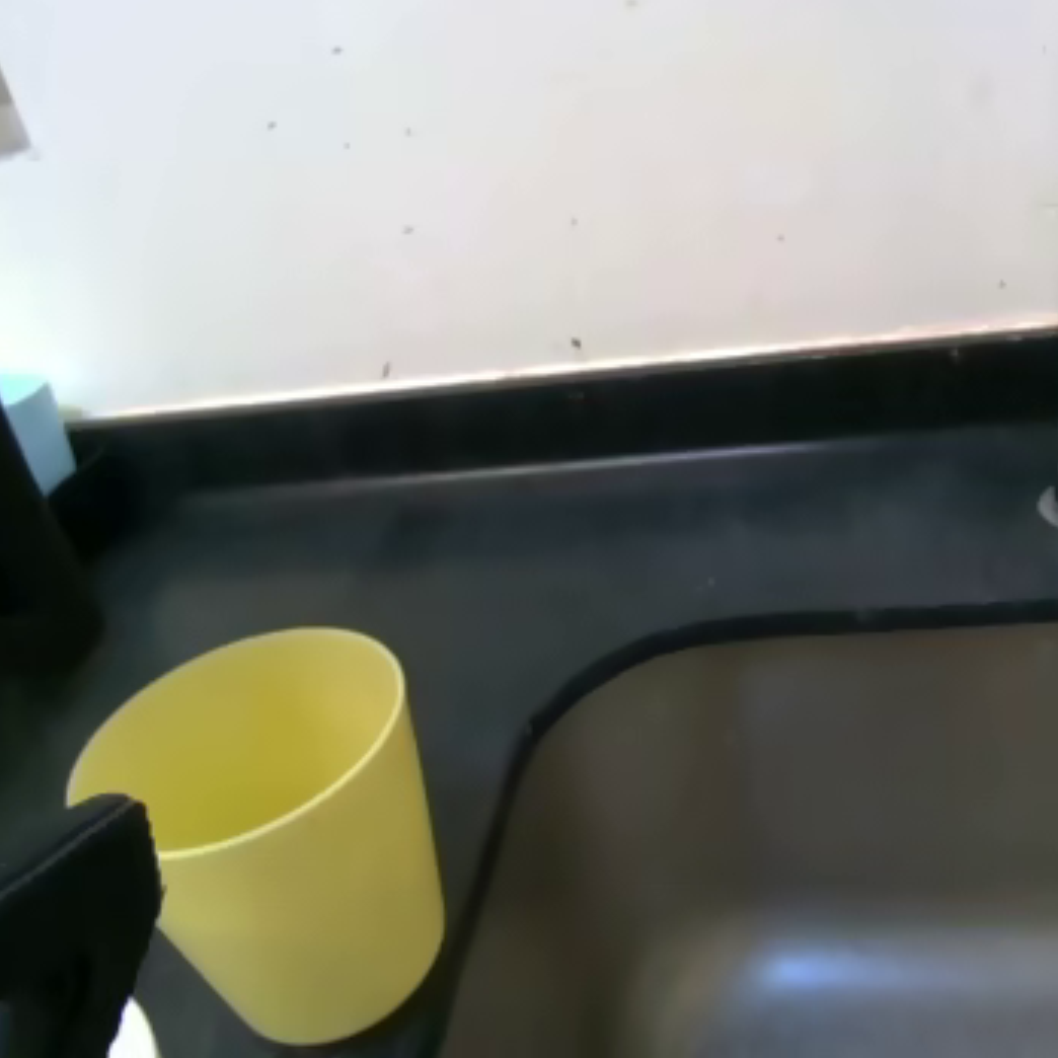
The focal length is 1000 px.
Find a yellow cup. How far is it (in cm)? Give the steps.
Pixel: (259, 746)
Edges: (185, 663), (415, 985)
Size in the image = √((415 − 185)² + (985 − 663)²) = 396 px
Physical size ≈ 10.2 cm
Depth = focal length × physical size ÷ size in the image = 1000 × 10.2 ÷ 396 = 25.8 cm
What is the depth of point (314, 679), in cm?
26.7
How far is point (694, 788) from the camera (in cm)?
39.8
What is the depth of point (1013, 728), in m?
0.393
